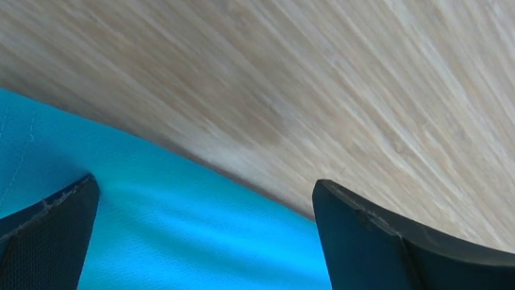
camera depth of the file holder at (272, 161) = Not found
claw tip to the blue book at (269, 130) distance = No blue book in this image
